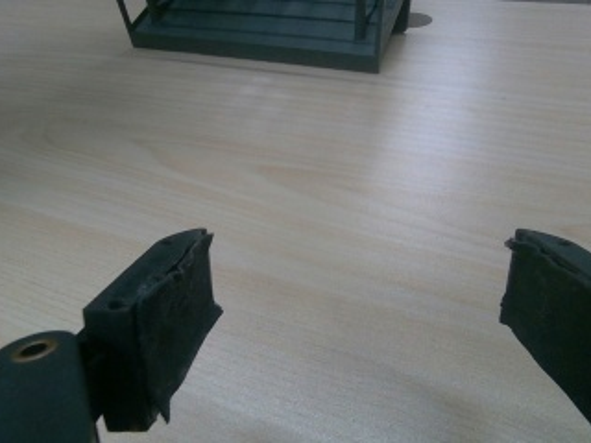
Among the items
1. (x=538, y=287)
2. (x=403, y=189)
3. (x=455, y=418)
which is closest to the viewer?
(x=538, y=287)

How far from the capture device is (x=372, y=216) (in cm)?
18.1

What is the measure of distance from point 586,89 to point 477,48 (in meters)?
0.09

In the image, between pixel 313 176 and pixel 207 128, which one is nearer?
pixel 313 176

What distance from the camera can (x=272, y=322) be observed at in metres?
0.14

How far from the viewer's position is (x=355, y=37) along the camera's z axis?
29.2 centimetres

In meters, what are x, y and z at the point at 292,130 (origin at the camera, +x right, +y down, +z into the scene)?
(-0.001, -0.055, 0.241)

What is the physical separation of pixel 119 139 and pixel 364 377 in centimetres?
20.3

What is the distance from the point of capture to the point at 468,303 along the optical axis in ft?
0.47

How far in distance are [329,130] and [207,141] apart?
0.236 ft

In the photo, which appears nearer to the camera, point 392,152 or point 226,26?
point 392,152

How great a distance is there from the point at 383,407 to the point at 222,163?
0.490 ft

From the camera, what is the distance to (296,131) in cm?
23.9

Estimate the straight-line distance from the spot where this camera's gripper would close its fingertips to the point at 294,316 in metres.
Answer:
0.05

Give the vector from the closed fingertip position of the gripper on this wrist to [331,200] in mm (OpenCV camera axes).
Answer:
(1, -17, 79)

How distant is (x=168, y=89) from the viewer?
0.974ft

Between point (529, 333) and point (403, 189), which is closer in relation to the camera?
point (529, 333)

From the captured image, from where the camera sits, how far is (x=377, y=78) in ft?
0.94

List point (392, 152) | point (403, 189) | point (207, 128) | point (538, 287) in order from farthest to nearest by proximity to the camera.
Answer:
1. point (207, 128)
2. point (392, 152)
3. point (403, 189)
4. point (538, 287)

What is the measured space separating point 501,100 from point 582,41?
14.2 cm

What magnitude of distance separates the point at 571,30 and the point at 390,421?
0.38 meters

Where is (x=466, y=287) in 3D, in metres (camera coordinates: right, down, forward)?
(0.065, 0.025, 0.148)

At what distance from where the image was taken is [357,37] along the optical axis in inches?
11.43

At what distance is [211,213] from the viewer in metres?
0.19

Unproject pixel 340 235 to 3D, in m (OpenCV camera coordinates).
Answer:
(0.020, 0.006, 0.174)

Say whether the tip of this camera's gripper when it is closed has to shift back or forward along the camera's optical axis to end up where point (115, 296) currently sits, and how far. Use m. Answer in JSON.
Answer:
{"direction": "back", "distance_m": 0.044}

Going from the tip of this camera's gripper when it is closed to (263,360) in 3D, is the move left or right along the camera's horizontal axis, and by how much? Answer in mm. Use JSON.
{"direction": "left", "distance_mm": 27}
